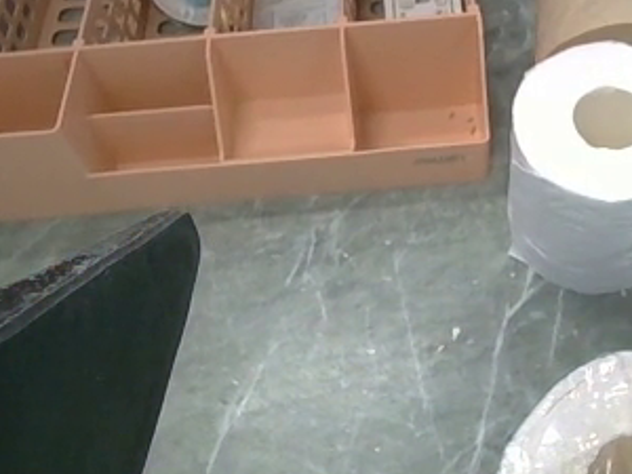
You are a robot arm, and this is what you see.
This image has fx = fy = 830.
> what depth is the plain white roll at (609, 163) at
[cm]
That's 39.6 cm.
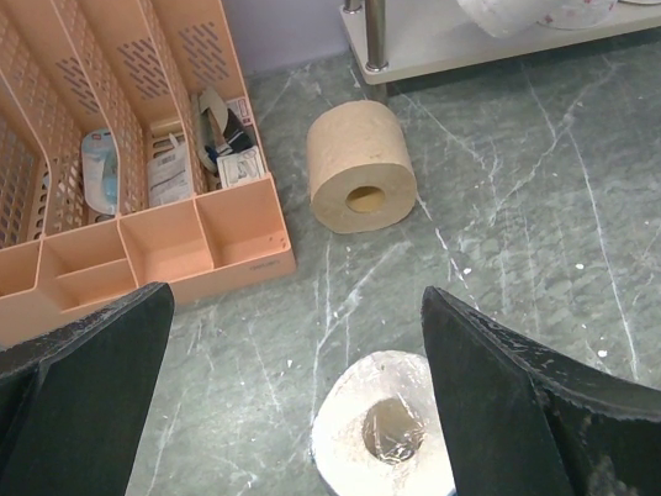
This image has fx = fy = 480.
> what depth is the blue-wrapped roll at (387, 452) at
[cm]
That's 30.9 cm.
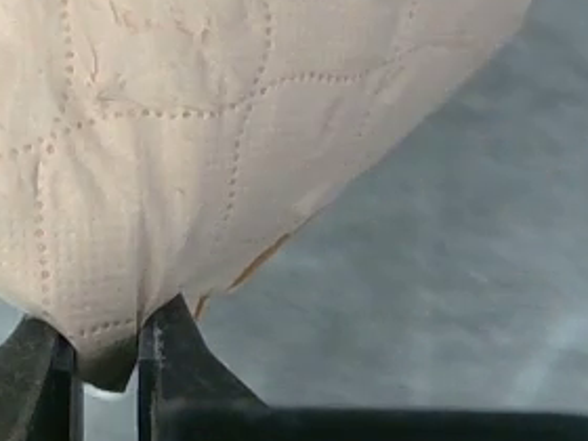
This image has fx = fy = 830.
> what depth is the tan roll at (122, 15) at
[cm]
That's 10.4 cm.
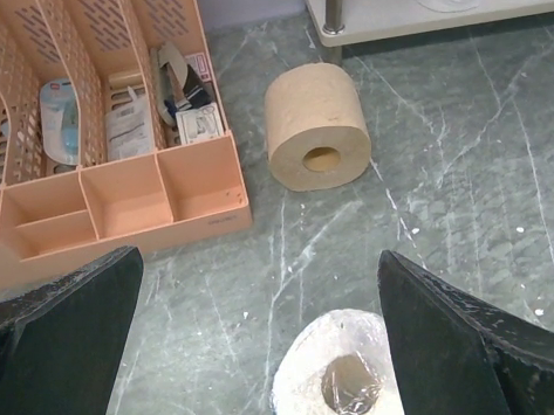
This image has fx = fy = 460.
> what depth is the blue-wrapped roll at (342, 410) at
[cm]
That's 30.4 cm.
